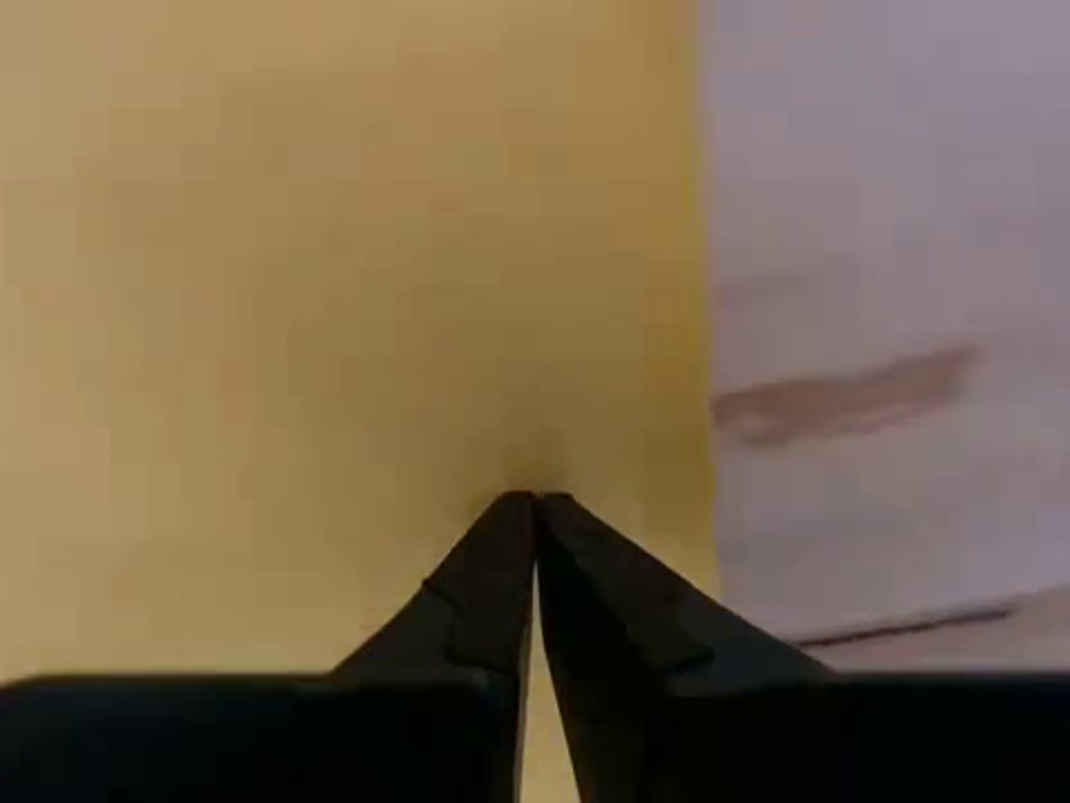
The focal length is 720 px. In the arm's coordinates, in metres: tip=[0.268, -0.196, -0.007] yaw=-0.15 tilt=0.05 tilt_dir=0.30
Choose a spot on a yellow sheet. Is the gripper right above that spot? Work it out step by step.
Yellow sheet: pixel (230, 266)
Where the gripper would land: (537, 533)
Error right in the image ≈ -0.042 m
Error up in the image ≈ 0.040 m
Image right, in the arm's axes = (cos(yaw), sin(yaw)) = (cos(-0.15), sin(-0.15)) = (0.989, -0.149)
Image up, in the arm's axes = (-sin(yaw), cos(yaw)) = (0.149, 0.989)
Move = error right × image right + error up × image up = -0.042 × (0.989, -0.149) + 0.040 × (0.149, 0.989) = (-0.036, 0.046) m
Goal = tip + move = (0.268, -0.196) + (-0.036, 0.046) = (0.232, -0.150) m
Distance to move = √((-0.036)² + 0.046²) = 0.058 m
Lined up (within 0.02 m)? 0.058 ≥ 0.02, so no
